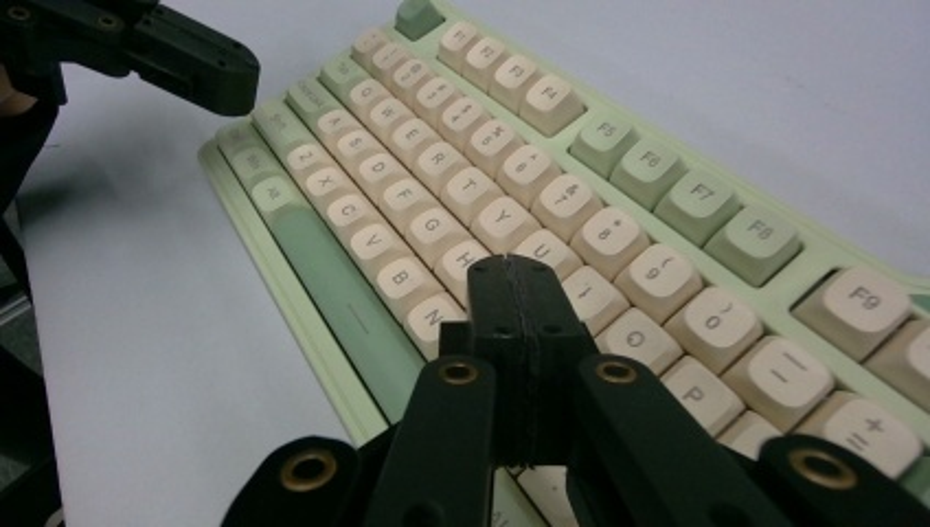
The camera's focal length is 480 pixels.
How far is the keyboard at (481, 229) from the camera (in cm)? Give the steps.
Actual size ≈ 22.5 cm
Edges: (223, 203), (904, 274)
Size in pixels = sqrt((904 - 223)^2 + (274 - 203)^2) = 685 px
Distance = focal length * actual size / size in pixels = 480 * 22.5 / 685 = 15.8 cm
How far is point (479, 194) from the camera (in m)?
0.160
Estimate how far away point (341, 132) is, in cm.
19.5
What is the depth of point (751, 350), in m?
0.117
